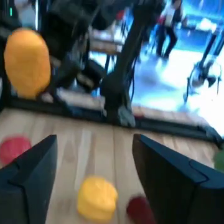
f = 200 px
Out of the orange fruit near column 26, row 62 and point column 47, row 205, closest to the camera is point column 47, row 205.
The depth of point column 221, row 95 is 137.7 inches.
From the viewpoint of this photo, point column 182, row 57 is 165.9 inches away.
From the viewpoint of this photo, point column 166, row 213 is 3.1 inches away.
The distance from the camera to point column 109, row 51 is 77.0 inches.
